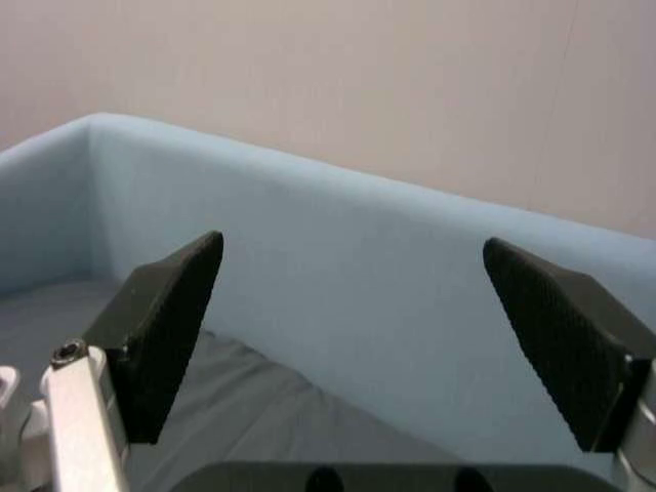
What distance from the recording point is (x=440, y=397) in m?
0.68

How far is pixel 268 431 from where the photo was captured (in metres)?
0.58

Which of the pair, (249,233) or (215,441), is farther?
(249,233)

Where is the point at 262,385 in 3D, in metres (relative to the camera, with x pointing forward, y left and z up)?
(0.668, 0.124, -0.208)

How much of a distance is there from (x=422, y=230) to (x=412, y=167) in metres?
0.17

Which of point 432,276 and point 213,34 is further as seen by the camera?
point 213,34

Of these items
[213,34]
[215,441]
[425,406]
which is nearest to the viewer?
[215,441]

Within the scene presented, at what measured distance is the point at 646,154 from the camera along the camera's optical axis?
60.9 cm

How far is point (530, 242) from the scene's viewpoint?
0.58 m

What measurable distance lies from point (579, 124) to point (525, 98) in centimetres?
10.5

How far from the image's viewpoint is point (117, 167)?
923 millimetres

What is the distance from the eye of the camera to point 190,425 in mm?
559

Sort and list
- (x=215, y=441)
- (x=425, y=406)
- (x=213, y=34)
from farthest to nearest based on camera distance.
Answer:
(x=213, y=34) > (x=425, y=406) > (x=215, y=441)

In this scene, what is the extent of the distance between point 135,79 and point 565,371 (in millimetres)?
1198

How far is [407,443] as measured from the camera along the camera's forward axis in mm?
633

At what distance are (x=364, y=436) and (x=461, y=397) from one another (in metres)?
0.21

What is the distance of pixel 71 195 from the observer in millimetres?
929

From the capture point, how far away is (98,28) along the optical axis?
1023 millimetres

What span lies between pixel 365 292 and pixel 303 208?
0.626 feet

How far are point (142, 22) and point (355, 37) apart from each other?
2.121 ft

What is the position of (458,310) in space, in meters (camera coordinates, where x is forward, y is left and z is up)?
(0.638, -0.259, -0.090)

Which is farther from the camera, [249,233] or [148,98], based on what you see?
[148,98]

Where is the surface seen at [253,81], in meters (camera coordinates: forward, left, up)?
(0.868, 0.186, 0.328)
